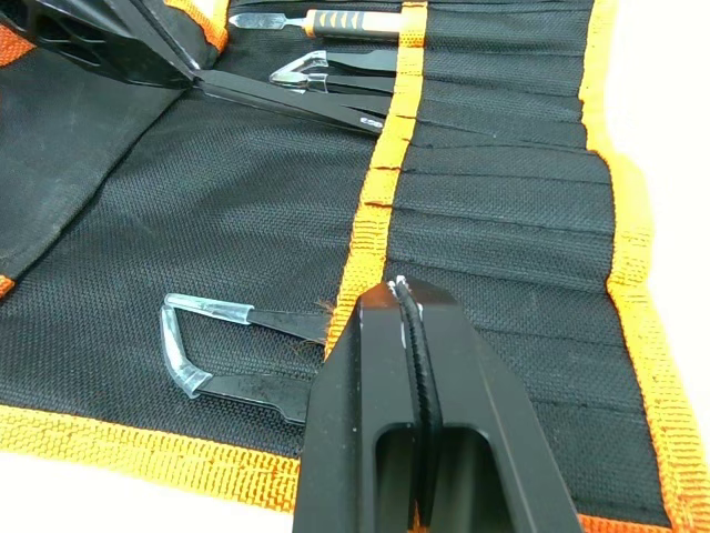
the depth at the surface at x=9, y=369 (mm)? Roughly 99 mm from the viewpoint.
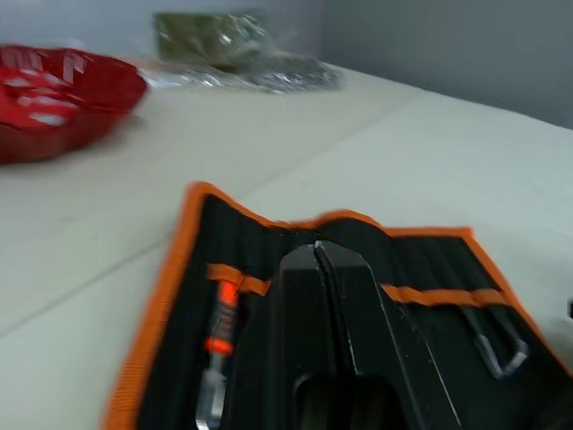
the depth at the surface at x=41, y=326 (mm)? Roughly 178 mm from the viewpoint.
